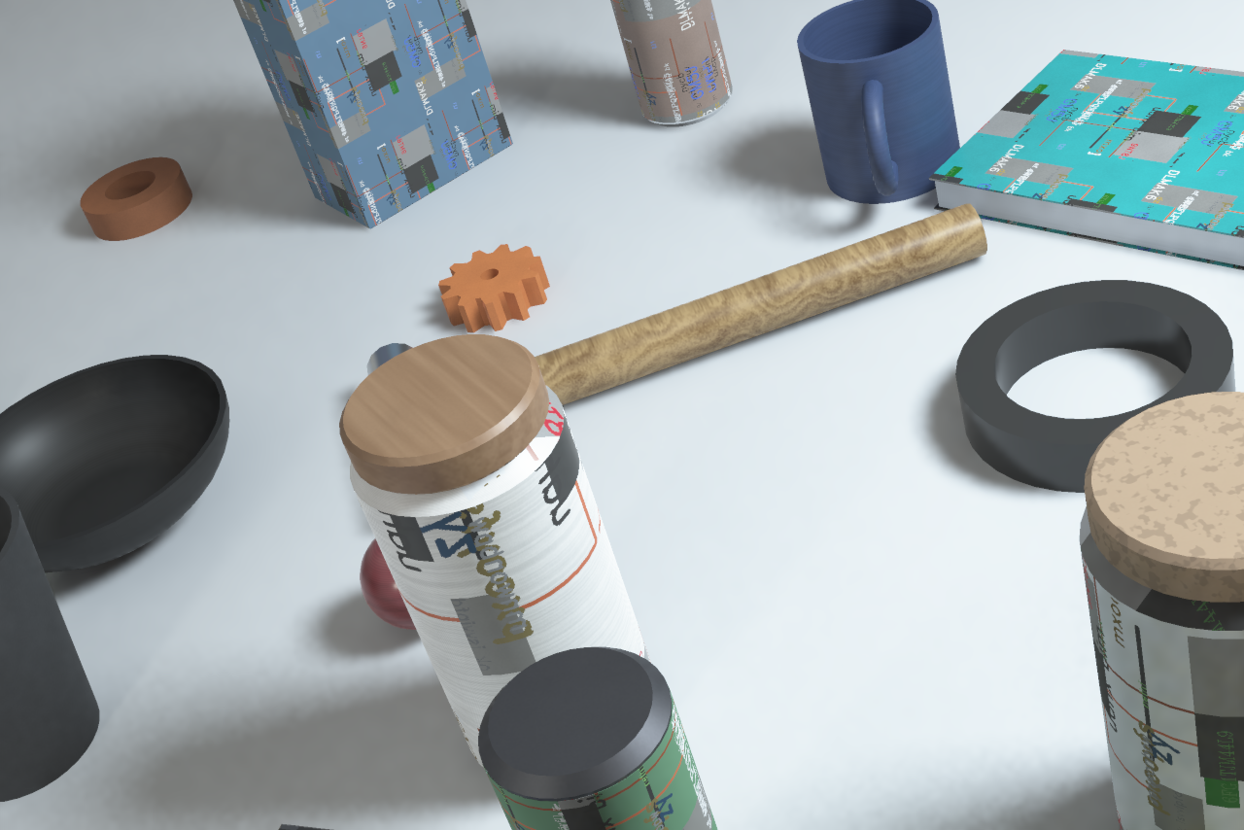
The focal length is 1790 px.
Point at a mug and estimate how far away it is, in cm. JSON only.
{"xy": [880, 98], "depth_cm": 82.6}
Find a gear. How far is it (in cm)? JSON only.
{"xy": [494, 288], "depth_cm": 87.9}
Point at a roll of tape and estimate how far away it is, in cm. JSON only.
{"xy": [136, 198], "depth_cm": 105.8}
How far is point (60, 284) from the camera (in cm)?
103.8
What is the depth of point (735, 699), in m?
0.64
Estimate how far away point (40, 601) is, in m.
0.68
